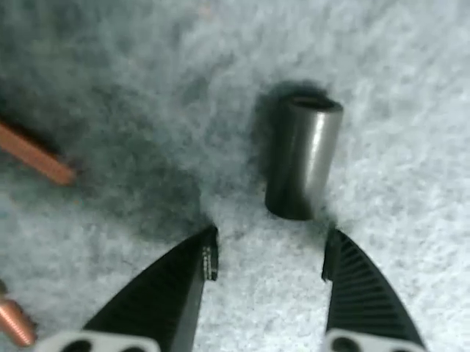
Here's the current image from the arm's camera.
- For my lab report, what is the width of the lone sleeve?
- 1.9 centimetres
- what length is the lone sleeve
[a] 8.4 centimetres [b] 4.0 centimetres [c] 1.9 centimetres
- b
